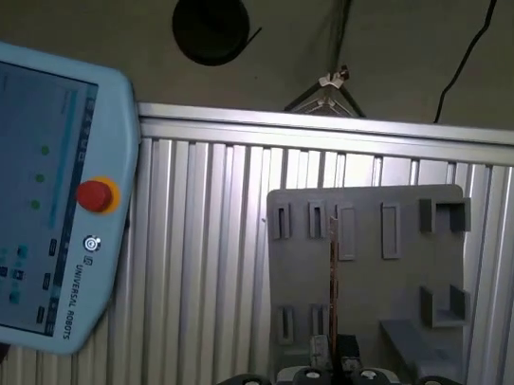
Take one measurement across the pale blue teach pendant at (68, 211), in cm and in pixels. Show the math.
Actual span ~ 29.4 cm
Edge pixels: (68, 59), (68, 354)
Span in pixels = 354 - 59 = 295 px
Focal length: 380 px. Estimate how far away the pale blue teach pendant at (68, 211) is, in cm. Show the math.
Distance = focal length * actual span / span in pixels = 380 * 29.4 / 295 = 37.9 cm
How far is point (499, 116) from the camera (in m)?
1.190
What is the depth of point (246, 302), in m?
0.408
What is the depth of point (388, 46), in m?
1.189
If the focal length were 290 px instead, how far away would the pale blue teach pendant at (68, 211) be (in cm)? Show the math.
Distance = focal length * actual span / span in pixels = 290 * 29.4 / 295 = 28.9 cm
